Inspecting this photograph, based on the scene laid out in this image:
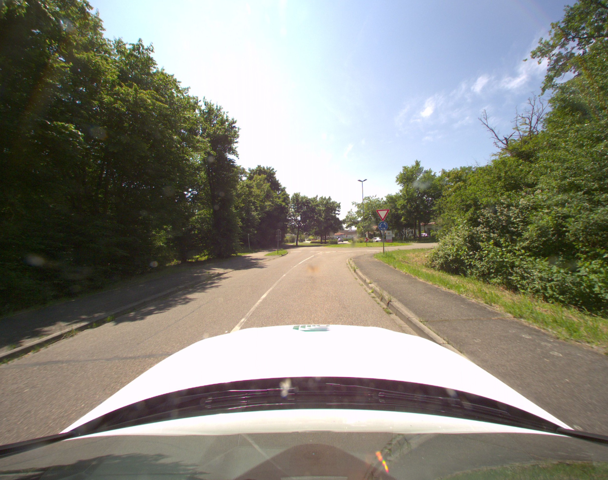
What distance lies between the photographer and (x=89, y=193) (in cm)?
1049

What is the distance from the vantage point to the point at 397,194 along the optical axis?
164ft

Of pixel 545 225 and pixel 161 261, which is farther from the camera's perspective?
pixel 161 261

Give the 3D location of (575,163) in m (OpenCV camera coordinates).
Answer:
(8.12, -2.26, 6.91)

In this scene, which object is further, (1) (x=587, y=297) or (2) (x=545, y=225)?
(2) (x=545, y=225)

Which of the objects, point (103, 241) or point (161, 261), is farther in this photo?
point (161, 261)

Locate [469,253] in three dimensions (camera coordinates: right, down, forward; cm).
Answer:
(691, 63, 976)

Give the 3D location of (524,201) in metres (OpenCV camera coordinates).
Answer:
(8.02, -1.37, 8.44)

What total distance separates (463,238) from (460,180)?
27.6 ft

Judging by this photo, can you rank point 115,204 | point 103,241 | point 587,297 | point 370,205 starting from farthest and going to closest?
point 370,205
point 115,204
point 103,241
point 587,297

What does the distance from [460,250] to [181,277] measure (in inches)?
482

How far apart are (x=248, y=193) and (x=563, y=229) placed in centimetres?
3181

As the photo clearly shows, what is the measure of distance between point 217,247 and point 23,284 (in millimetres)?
14662

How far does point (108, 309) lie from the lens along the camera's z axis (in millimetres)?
5339

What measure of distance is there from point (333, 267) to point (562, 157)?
8983 mm

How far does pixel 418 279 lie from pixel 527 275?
3.18 metres

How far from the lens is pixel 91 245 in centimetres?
877

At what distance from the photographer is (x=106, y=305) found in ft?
18.7

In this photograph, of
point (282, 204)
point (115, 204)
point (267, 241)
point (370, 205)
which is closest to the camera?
point (115, 204)

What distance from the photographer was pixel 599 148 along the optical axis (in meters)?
5.00

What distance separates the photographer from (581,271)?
230 inches

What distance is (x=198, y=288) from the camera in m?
7.76

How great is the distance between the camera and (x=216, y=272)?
36.8ft
